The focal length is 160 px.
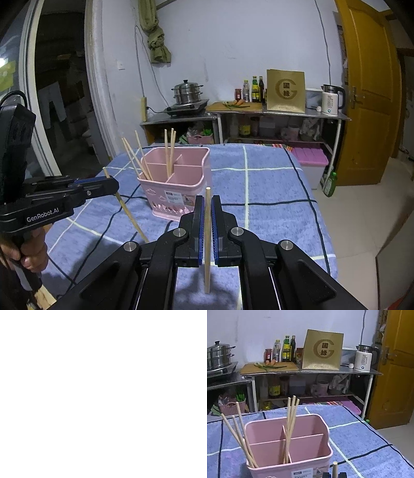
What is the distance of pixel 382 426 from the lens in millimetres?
1759

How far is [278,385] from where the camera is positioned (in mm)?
1513

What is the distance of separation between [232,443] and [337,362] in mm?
1023

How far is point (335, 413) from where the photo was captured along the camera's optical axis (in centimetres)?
60.8

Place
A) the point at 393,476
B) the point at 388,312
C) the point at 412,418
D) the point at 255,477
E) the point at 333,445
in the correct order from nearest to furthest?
1. the point at 255,477
2. the point at 393,476
3. the point at 333,445
4. the point at 388,312
5. the point at 412,418

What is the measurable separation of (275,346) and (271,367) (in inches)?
16.09

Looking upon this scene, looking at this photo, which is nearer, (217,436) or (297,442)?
(297,442)

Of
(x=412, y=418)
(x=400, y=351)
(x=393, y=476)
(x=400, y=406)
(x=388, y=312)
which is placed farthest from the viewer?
(x=412, y=418)

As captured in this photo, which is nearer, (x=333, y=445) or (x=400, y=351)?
(x=333, y=445)

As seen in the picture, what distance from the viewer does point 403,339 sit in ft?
4.541

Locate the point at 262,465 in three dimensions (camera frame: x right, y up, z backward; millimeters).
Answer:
(-93, -124, -262)

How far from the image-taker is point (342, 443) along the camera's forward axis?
1.438 feet

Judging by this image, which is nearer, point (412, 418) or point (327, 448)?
point (327, 448)

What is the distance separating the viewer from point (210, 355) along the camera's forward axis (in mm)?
1066

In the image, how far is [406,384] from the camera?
64.48 inches

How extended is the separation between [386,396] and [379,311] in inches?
40.97

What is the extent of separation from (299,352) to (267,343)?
32.7 centimetres

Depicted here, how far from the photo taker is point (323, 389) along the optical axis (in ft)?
5.341

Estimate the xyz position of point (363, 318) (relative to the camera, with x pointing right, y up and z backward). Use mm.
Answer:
(546, 891, -1605)

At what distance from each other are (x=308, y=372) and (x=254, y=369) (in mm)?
407

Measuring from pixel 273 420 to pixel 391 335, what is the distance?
58.28 inches

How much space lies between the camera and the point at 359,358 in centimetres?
131.1

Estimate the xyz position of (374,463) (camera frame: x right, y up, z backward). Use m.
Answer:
(0.164, -0.176, -0.360)
